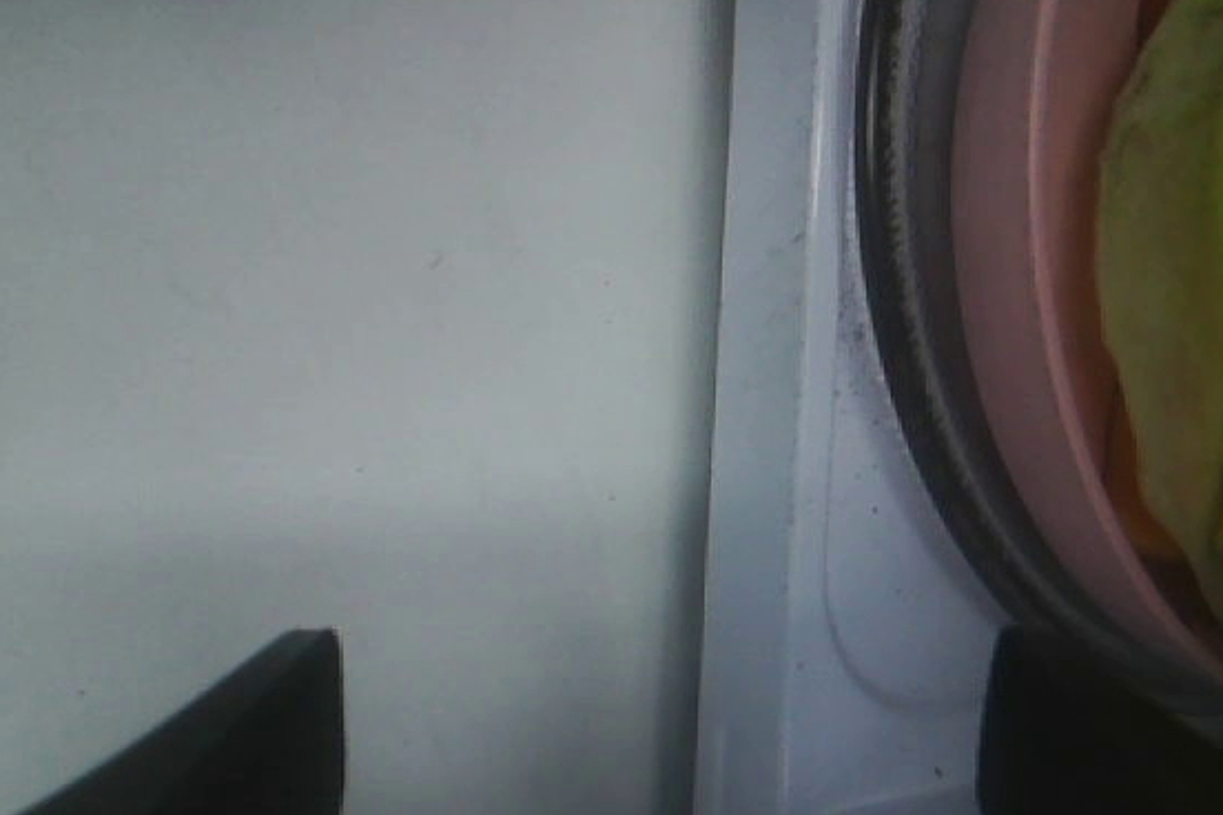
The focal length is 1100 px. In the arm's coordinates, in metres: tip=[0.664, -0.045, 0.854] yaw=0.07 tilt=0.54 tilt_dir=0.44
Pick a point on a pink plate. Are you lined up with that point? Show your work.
Pink plate: at (1046, 386)
Spot straight below the gripper: (381, 496)
Gap right in the picture ≈ 0.088 m
Gap up in the picture ≈ 0.027 m
Picture right, in the arm's axes = (cos(yaw), sin(yaw)) = (cos(0.07), sin(0.07)) = (0.998, 0.070)
Picture up, in the arm's axes = (-sin(yaw), cos(yaw)) = (-0.070, 0.998)
Move = gap right × picture right + gap up × picture up = 0.088 × (0.998, 0.070) + 0.027 × (-0.070, 0.998) = (0.086, 0.033) m
Goal = tip + move = (0.664, -0.045) + (0.086, 0.033) = (0.750, -0.012) m
Distance to move = √(0.086² + 0.033²) = 0.092 m
Lined up (within 0.02 m)? 0.092 ≥ 0.02, so no
